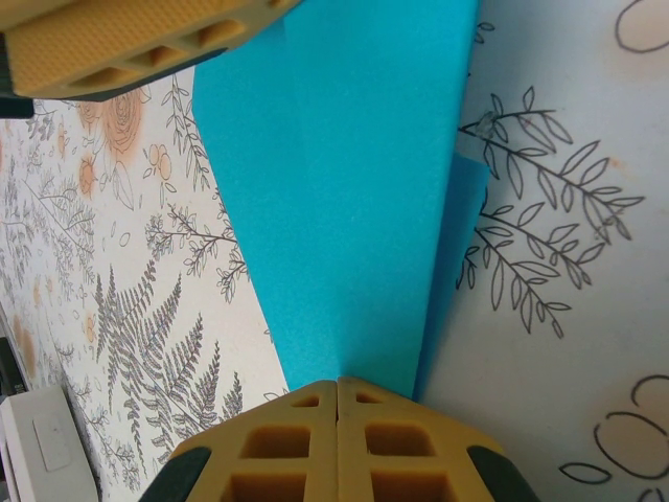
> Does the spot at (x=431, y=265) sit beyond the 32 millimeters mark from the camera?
yes
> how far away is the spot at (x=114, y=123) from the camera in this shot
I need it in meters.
0.180 meters
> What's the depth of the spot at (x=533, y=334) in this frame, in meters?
0.068 meters
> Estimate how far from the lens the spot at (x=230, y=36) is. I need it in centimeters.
7.7 centimeters
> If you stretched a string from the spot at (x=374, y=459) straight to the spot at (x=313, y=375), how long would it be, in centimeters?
4.2 centimeters
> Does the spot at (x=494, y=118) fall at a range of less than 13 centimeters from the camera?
yes
